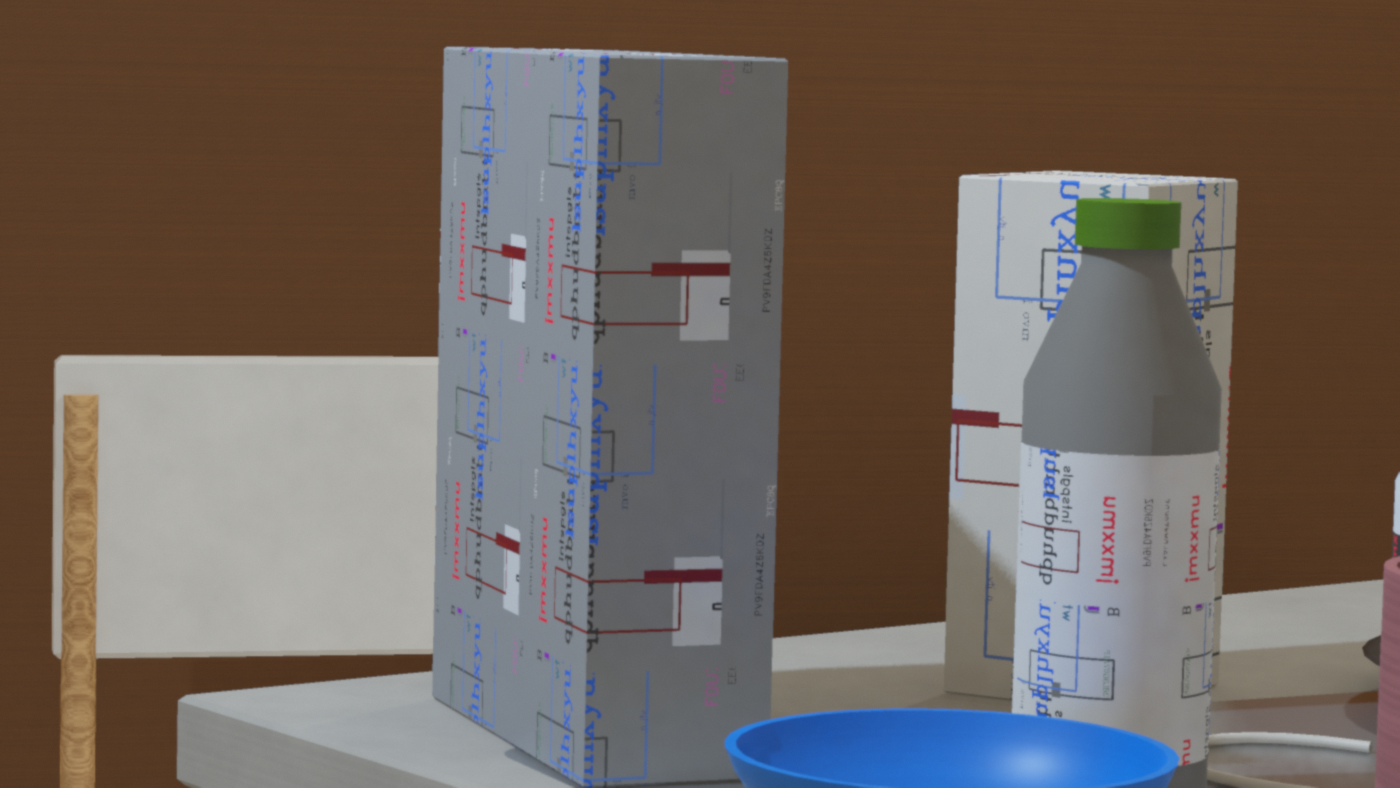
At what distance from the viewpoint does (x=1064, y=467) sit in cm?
109.5

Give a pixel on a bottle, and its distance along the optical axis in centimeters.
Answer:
(1121, 495), 109.0 centimeters

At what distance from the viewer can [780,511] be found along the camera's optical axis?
3.99m

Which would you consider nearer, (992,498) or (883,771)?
(883,771)

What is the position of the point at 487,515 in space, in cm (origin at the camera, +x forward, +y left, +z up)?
(120.9, 6.6, -3.8)

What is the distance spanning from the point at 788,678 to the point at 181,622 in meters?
1.88

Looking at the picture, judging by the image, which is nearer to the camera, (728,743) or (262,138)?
(728,743)

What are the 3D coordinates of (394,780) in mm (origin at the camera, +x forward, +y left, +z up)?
(1161, 91, -116)

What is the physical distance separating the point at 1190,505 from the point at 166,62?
2.81 metres

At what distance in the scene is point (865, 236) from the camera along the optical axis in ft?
13.06

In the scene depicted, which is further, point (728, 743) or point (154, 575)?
point (154, 575)

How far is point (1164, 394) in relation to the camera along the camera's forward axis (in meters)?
1.09

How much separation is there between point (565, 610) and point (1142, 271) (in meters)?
0.20

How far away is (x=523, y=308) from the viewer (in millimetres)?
1173

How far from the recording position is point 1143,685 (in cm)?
109.5

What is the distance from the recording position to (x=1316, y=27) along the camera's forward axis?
4.07 m

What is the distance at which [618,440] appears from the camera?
1.12 m

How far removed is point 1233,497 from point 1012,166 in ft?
1.41
